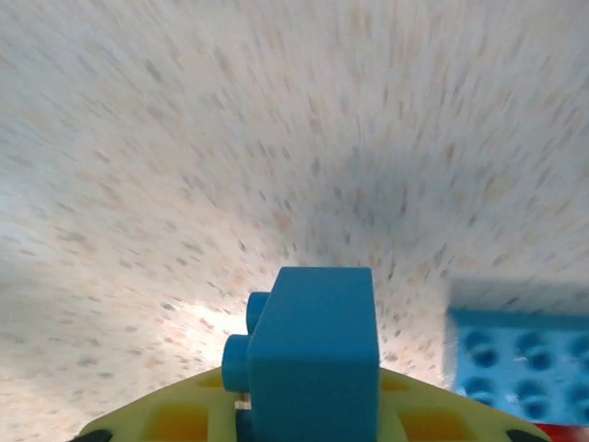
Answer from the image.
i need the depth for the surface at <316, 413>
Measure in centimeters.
Looks like 6.5 cm.

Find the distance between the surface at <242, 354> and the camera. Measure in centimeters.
7.0 cm.

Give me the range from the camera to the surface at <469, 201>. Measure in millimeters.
Around 146 mm.

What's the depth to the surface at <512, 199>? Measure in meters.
Somewhere near 0.143 m.

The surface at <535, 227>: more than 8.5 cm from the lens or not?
Yes.

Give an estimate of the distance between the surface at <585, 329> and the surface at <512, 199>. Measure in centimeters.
It comes to 4.7 cm.

